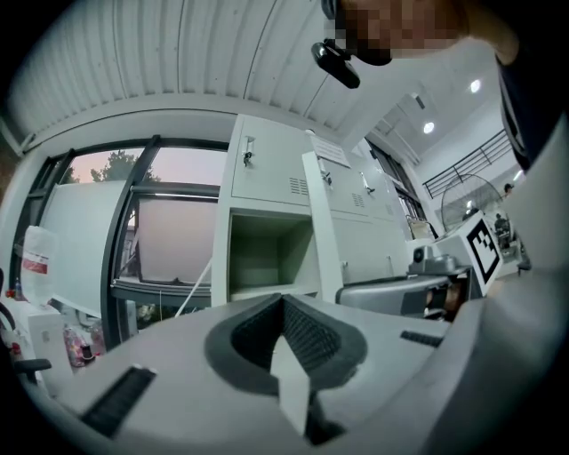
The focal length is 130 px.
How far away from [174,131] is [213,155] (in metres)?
0.53

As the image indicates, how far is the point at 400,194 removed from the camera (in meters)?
2.68

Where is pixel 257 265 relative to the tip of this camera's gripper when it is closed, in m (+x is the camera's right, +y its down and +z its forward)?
(-0.148, 0.148, 0.579)

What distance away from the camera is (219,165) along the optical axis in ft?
4.01

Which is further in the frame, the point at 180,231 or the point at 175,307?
the point at 180,231

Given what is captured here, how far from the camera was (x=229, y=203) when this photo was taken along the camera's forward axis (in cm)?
32.0

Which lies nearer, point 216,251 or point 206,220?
point 216,251

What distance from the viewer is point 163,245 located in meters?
0.87

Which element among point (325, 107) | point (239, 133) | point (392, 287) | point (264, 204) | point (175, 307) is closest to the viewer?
point (392, 287)

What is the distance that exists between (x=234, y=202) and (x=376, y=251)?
0.54m

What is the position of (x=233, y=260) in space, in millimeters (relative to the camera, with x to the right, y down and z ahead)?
(-256, 171, 648)

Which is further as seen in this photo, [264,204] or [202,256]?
[202,256]

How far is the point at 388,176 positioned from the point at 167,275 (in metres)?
2.12

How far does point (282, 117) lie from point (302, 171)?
4.102 ft

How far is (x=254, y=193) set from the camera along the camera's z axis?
0.36 m

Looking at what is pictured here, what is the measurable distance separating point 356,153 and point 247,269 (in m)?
2.22

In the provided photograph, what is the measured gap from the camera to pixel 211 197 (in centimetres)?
105.3

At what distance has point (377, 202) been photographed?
1.968 ft

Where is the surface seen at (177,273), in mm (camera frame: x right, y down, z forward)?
(-861, 373, 890)

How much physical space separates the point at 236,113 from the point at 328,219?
60.34 inches

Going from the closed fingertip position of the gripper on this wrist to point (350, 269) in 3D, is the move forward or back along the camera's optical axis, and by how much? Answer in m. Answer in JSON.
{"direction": "forward", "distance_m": 0.275}

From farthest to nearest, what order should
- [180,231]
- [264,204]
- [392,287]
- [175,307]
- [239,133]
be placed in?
[180,231] → [175,307] → [239,133] → [264,204] → [392,287]

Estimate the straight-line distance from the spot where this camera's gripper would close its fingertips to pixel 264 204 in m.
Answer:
0.28

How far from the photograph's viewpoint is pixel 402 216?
0.88 metres

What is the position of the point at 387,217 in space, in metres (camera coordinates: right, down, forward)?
(0.534, -0.052, 0.593)

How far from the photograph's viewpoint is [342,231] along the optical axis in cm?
42.8

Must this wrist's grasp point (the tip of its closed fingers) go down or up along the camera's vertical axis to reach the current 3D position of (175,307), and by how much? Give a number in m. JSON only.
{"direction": "down", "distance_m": 0.520}
